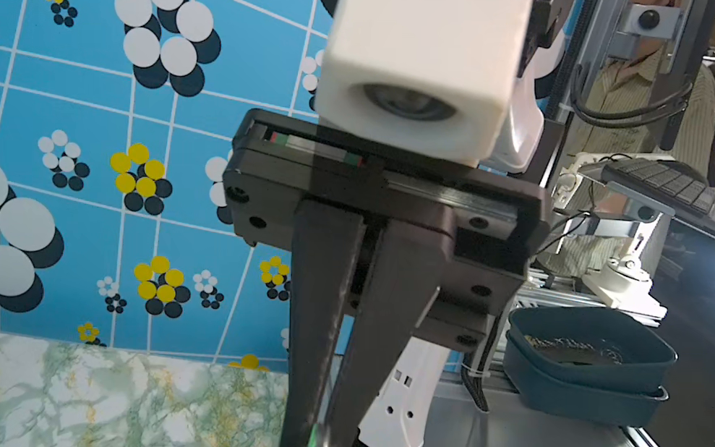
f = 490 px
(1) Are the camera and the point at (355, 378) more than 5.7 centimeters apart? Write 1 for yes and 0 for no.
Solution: 1
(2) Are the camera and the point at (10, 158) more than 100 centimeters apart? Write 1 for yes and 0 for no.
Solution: 0
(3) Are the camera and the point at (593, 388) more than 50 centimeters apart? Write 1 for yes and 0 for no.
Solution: 1
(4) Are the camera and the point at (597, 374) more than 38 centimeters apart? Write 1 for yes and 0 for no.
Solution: 1
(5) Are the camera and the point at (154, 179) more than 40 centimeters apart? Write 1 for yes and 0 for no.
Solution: 1
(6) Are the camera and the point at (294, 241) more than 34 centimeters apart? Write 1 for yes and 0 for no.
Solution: 0
